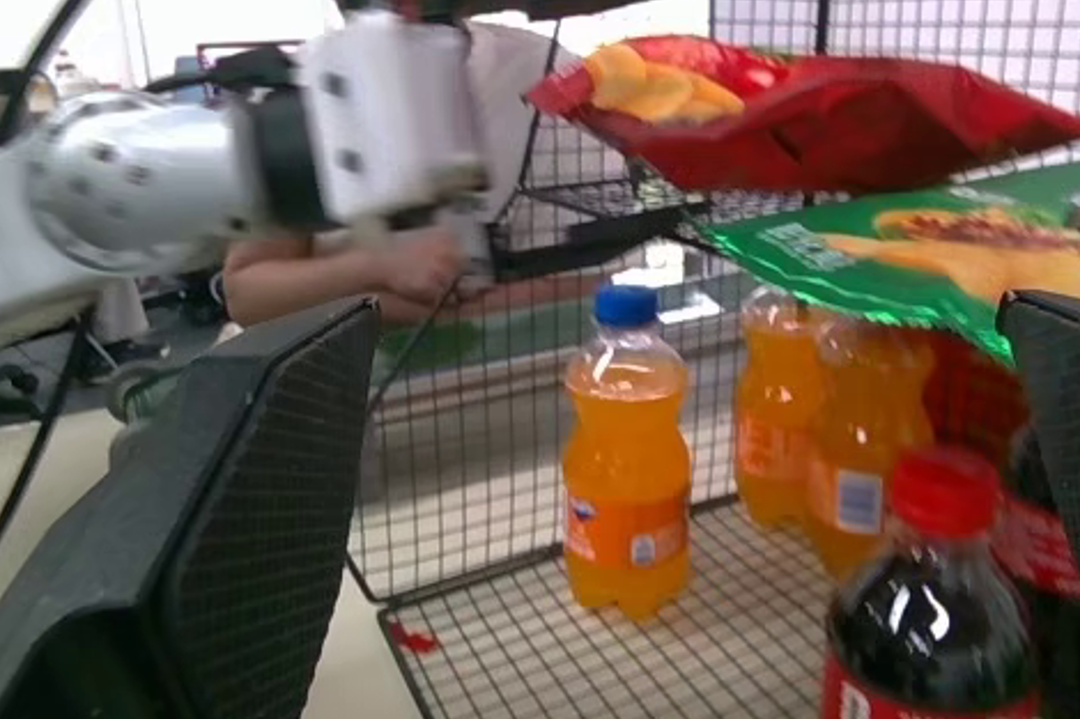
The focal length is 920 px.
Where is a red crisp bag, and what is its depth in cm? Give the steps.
Pixel: (722, 116)
Edge pixels: (529, 96), (1041, 150)
Apparent size = sqrt((1041 - 529)^2 + (150 - 96)^2) = 515 px
Actual size ≈ 19.4 cm
Depth = focal length * actual size / apparent size = 920 * 19.4 / 515 = 34.7 cm
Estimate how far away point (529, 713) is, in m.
0.378
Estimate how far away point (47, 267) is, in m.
0.284
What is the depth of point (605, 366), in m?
0.414
